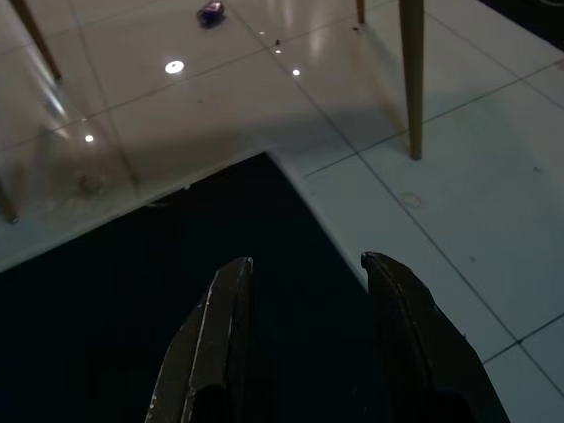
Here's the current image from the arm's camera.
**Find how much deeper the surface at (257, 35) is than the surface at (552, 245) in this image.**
474 mm

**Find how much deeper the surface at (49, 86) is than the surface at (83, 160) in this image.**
188 mm

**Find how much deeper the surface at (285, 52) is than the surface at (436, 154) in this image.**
266 mm

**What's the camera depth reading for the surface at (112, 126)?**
1132 mm

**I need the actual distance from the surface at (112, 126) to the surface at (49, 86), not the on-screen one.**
318 mm

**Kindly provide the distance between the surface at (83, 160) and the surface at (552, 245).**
1141 mm

